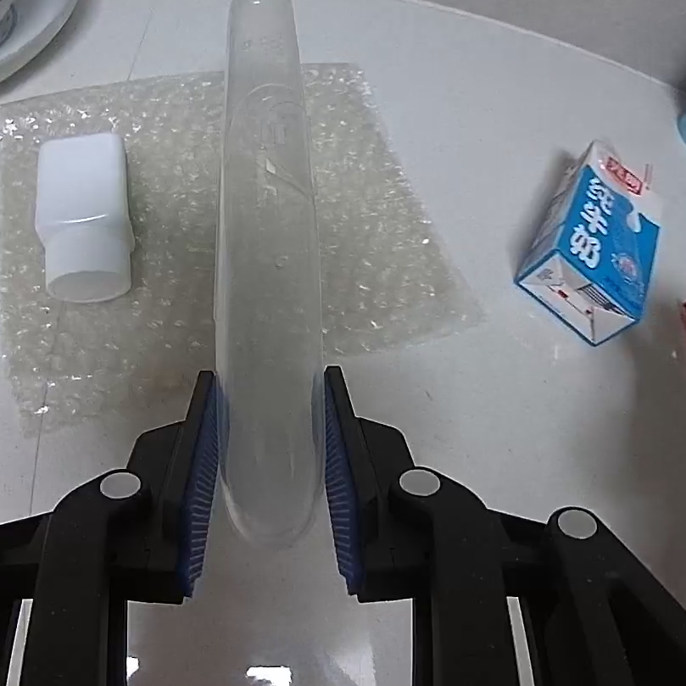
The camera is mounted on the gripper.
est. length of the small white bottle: 7.3 centimetres.
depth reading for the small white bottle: 20.1 centimetres.
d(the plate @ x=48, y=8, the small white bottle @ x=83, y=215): 18.6 centimetres.
